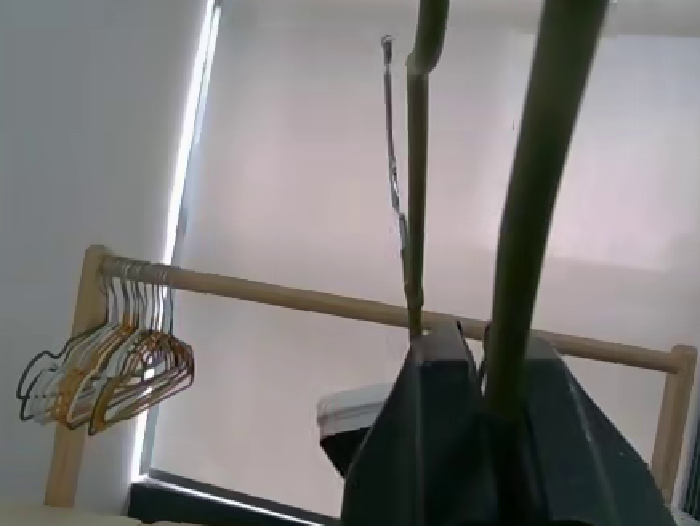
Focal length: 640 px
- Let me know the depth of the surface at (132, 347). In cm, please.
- Roughly 82.7 cm.
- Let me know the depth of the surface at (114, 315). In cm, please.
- Roughly 86.2 cm.
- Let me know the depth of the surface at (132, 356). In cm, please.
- Roughly 81.5 cm.
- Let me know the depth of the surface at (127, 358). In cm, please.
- Roughly 81.1 cm.
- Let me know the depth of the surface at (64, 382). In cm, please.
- Roughly 74.0 cm.
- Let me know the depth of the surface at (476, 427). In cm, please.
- Roughly 6.5 cm.
